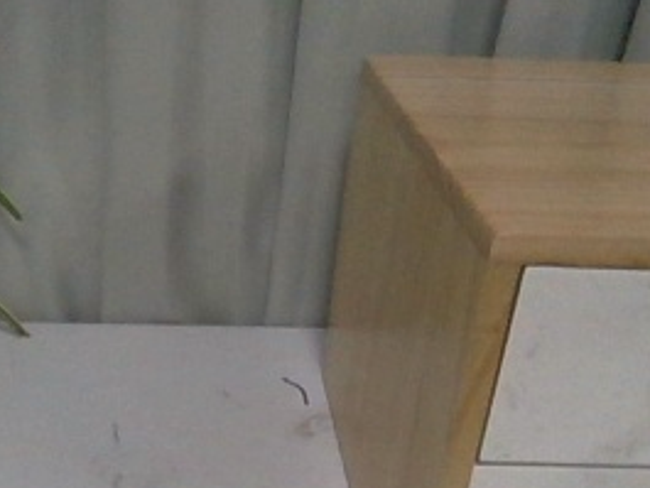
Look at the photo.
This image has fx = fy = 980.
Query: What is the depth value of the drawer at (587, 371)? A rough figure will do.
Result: 14 in
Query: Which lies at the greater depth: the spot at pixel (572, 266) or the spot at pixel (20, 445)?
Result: the spot at pixel (20, 445)
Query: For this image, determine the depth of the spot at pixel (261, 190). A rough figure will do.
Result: 26 in
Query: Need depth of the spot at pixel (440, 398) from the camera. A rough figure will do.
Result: 15 in
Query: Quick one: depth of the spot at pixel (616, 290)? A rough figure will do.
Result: 14 in
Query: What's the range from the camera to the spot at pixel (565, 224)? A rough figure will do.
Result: 14 in
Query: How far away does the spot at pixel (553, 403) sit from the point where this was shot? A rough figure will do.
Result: 14 in
